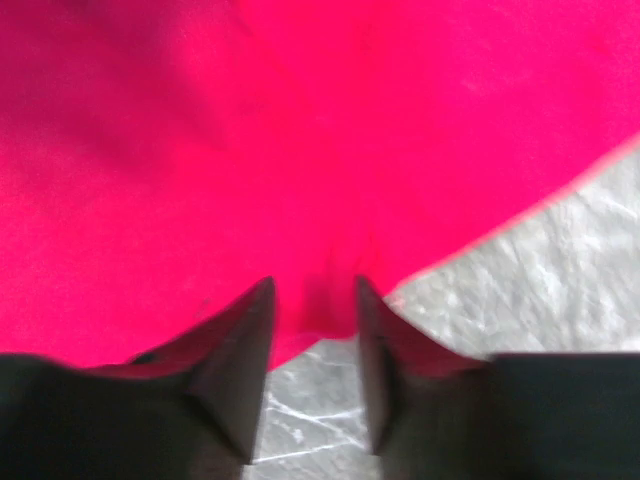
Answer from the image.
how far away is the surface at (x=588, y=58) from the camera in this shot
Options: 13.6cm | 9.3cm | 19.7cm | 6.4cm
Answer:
19.7cm
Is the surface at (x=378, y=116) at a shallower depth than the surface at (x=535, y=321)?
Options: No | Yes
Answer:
Yes
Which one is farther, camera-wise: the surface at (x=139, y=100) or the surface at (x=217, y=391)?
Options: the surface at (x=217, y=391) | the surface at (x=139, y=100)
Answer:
the surface at (x=139, y=100)
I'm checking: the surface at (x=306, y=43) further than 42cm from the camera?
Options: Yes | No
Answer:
No
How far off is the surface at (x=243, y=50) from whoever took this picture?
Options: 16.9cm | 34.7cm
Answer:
16.9cm
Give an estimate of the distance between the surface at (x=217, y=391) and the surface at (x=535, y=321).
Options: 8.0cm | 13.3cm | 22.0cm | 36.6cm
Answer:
22.0cm
